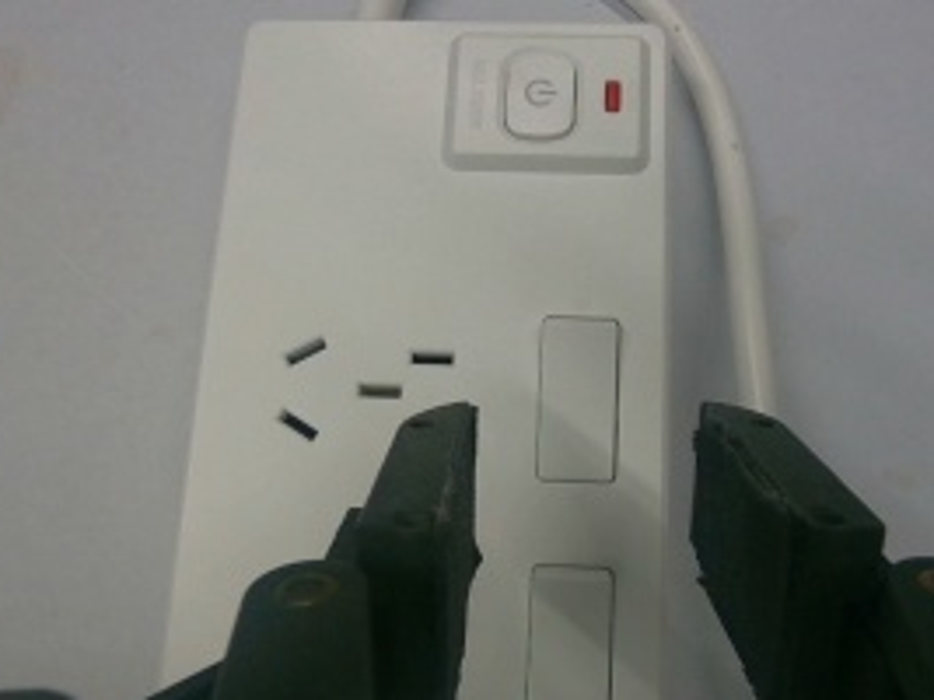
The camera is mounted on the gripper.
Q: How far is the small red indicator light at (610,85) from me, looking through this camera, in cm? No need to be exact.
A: 14 centimetres
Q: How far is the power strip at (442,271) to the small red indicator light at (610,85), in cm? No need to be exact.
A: 5 centimetres
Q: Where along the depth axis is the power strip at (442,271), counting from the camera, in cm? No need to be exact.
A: 14 centimetres
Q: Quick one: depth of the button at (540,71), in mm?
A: 145 millimetres
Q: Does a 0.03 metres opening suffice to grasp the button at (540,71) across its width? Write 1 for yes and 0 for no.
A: 1
